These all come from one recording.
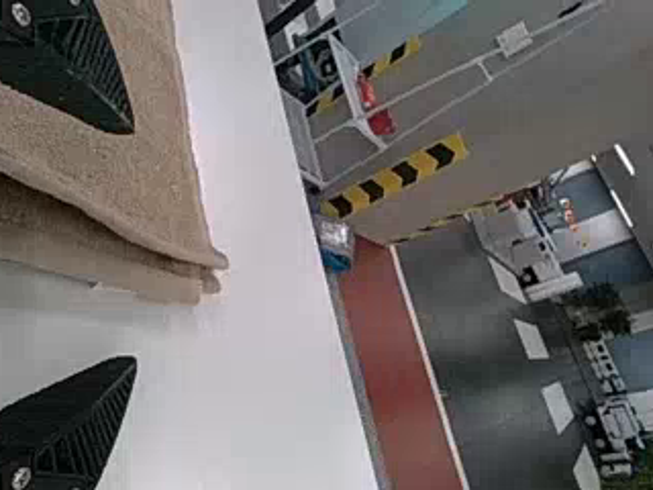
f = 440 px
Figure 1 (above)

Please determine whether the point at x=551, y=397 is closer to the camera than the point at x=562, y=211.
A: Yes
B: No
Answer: A
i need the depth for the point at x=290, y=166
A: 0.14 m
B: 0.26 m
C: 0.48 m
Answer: C
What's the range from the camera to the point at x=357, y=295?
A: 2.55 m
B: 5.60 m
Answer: A
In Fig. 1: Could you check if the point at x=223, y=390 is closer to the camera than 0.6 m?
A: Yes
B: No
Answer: A
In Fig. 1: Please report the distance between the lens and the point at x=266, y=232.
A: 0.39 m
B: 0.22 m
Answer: A
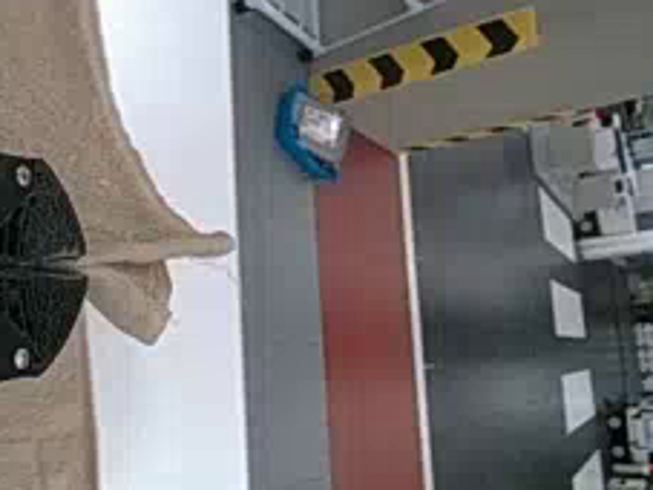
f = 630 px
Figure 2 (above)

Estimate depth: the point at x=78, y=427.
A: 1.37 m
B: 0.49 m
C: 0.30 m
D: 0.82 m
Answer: C
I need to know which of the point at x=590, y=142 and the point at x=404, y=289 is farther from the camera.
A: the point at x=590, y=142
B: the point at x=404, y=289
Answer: A
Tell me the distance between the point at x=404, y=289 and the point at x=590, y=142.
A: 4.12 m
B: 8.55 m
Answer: A
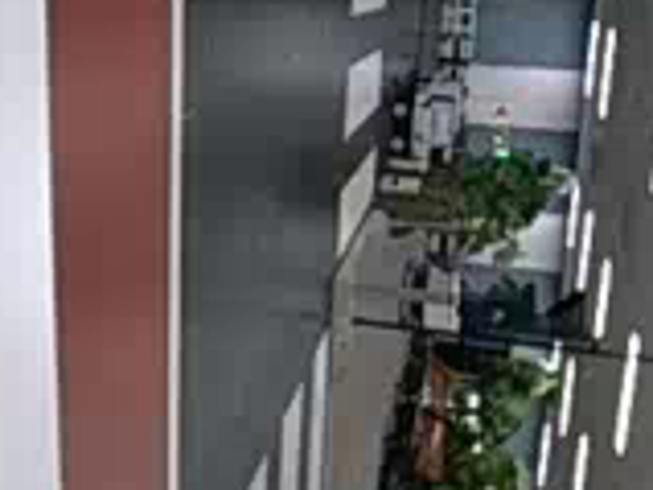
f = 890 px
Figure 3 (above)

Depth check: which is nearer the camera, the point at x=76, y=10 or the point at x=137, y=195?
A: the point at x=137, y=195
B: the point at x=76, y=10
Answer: B
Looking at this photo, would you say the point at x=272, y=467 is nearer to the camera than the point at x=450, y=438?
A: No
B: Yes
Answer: B
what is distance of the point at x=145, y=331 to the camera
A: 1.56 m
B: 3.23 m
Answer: B
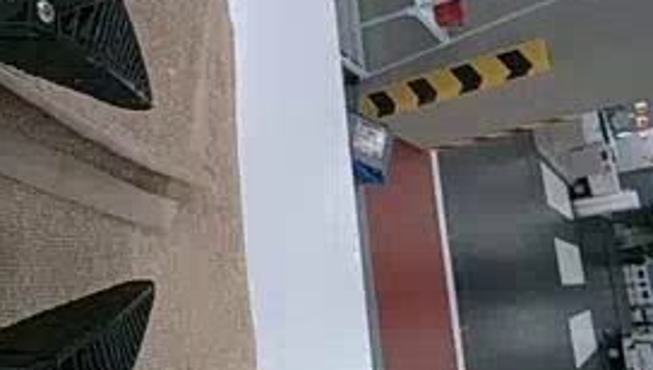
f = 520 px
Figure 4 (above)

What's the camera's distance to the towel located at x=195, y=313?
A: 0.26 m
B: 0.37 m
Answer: A
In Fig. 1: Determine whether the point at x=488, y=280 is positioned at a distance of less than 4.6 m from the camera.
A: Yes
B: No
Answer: B
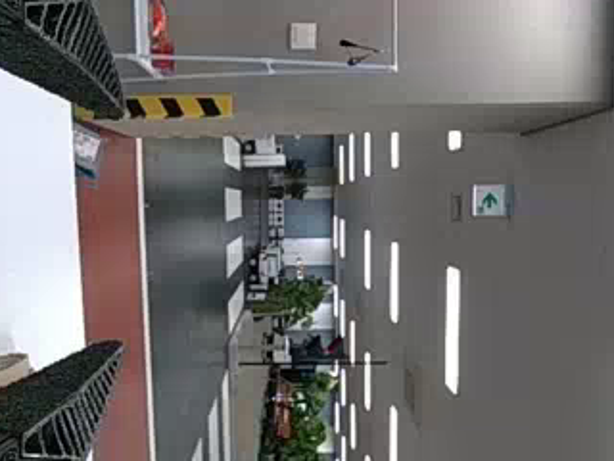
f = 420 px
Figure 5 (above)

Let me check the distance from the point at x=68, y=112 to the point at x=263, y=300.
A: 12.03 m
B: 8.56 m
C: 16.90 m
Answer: B
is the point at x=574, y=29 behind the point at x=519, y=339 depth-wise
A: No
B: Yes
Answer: A
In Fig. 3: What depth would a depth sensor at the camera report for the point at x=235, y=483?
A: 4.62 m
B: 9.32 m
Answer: A
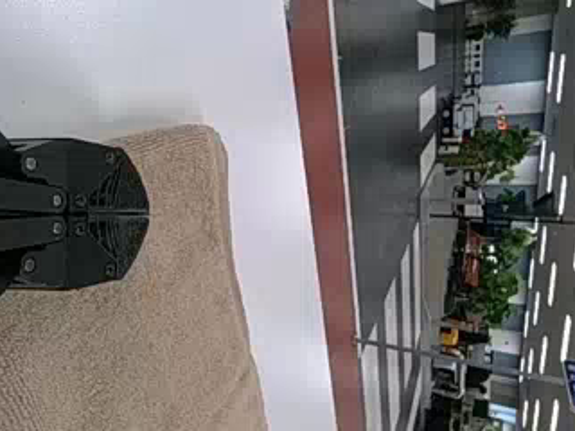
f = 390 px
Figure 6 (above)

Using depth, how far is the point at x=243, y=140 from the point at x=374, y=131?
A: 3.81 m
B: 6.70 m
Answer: A
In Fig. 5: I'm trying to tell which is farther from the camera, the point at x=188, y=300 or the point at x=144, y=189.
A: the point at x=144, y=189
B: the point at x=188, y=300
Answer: B
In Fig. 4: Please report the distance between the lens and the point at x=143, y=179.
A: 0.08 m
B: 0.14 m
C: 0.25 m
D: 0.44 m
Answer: C
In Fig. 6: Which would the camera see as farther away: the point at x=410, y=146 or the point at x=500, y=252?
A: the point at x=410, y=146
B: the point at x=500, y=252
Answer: B
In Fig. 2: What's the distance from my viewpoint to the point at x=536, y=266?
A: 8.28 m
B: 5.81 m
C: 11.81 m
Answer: B
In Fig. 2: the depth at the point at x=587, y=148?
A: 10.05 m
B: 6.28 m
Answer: B
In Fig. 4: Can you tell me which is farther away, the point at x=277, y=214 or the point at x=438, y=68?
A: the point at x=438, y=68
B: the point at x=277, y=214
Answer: A
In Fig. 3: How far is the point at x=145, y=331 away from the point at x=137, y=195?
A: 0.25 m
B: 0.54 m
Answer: B
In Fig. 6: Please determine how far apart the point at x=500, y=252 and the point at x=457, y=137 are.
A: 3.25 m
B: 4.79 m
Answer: B
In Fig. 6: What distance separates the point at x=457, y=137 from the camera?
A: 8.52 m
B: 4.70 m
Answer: A
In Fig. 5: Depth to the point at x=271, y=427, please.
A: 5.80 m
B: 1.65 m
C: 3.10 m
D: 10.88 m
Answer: D
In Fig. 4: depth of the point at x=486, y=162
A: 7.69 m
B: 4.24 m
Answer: B
